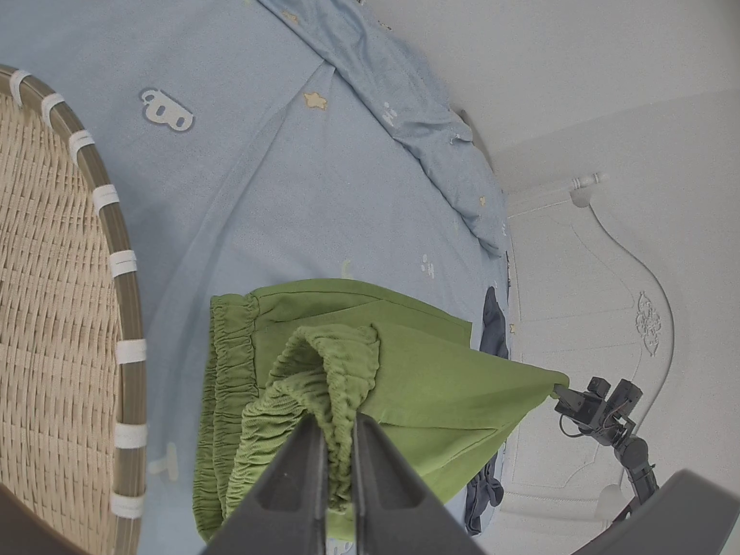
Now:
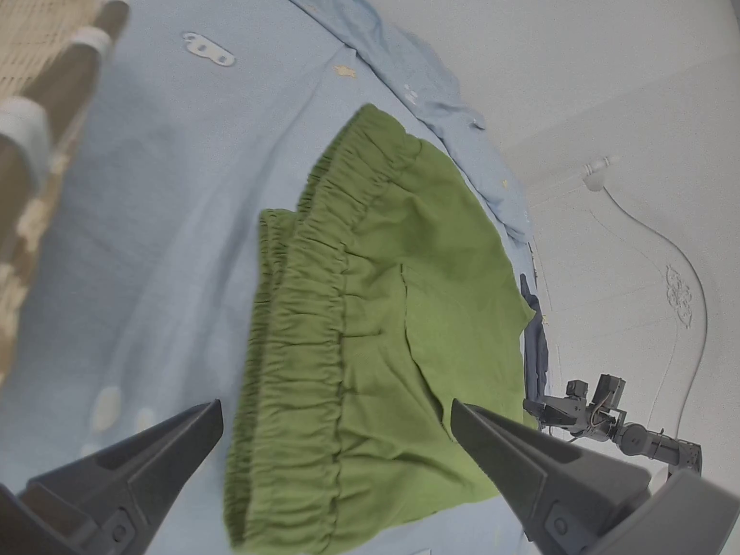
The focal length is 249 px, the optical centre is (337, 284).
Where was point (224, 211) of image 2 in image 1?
[180, 303]
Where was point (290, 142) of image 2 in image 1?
[240, 215]
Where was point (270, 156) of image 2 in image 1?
[220, 237]
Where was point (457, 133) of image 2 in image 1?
[437, 152]
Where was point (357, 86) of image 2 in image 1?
[326, 119]
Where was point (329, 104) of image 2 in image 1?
[289, 152]
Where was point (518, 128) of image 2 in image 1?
[512, 132]
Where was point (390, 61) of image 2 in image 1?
[371, 79]
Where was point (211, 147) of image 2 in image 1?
[166, 241]
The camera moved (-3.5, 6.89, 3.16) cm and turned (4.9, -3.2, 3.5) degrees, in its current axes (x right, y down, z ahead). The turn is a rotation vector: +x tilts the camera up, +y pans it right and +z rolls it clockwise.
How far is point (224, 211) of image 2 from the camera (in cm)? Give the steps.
Same point in image 1: (180, 303)
Lens distortion: too large to triangulate
Depth by eye ≈ 11.9 cm
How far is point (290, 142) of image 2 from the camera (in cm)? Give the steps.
Same point in image 1: (240, 215)
Lens distortion: too large to triangulate
Depth by eye ≈ 16.5 cm
